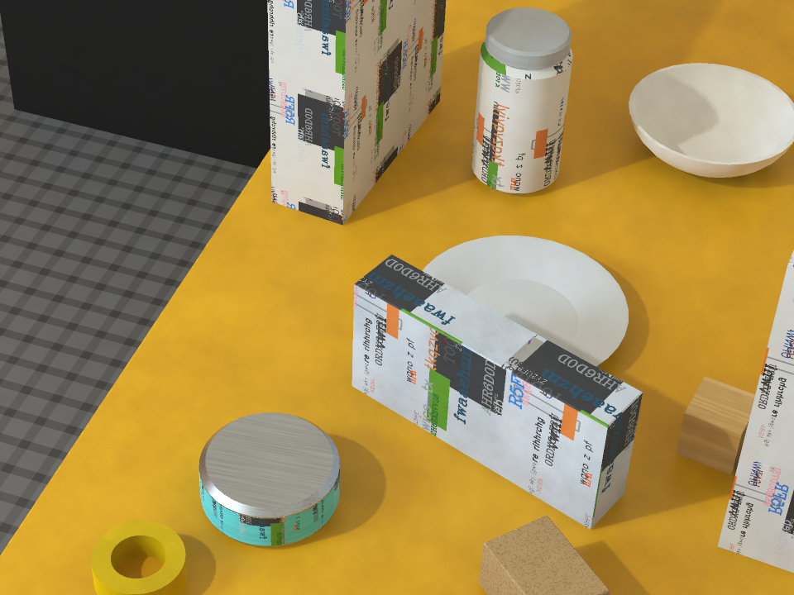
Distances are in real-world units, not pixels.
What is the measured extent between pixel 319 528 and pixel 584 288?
11.00 inches

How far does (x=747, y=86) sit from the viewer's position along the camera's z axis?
53.03 inches

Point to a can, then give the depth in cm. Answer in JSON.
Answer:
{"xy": [270, 479], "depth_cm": 101.8}

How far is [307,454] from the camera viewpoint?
103.3cm

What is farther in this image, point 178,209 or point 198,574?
point 178,209

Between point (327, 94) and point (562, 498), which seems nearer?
point (562, 498)

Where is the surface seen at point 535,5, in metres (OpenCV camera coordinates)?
(0.119, -0.252, 1.473)

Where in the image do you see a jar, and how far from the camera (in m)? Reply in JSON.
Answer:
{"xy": [522, 100], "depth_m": 1.215}

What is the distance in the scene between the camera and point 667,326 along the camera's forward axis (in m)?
1.179

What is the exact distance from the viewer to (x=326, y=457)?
40.64 inches

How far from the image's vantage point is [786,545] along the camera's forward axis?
101.0 centimetres

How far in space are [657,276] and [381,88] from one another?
0.784ft

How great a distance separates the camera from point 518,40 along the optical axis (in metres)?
1.203

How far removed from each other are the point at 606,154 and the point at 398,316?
0.335 metres

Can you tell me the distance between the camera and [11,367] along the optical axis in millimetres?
2227

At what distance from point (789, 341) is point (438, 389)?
24.1 cm

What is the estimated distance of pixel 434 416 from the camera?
1.084m

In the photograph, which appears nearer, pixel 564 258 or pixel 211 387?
pixel 211 387

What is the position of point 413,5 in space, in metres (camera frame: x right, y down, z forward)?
(0.012, -0.212, 1.238)
